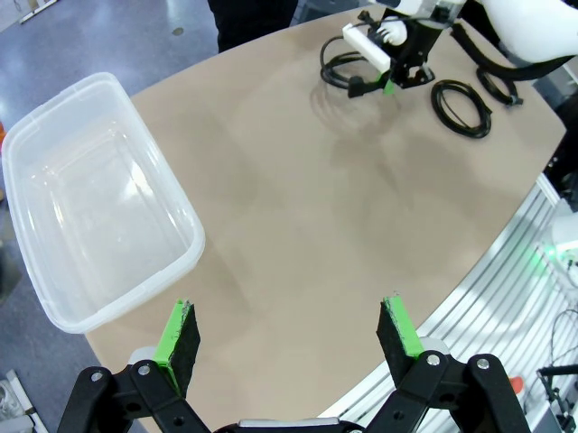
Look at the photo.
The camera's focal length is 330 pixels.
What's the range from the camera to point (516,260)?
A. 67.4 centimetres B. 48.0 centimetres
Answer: A.
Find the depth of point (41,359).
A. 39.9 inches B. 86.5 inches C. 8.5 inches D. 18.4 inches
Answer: A.
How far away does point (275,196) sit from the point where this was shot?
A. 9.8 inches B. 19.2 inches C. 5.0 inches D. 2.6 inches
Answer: B.
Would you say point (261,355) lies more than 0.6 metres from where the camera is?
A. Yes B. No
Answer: B.
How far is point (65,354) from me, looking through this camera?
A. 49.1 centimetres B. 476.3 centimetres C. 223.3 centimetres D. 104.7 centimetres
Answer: D.
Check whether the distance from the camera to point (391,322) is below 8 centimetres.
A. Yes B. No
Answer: B.
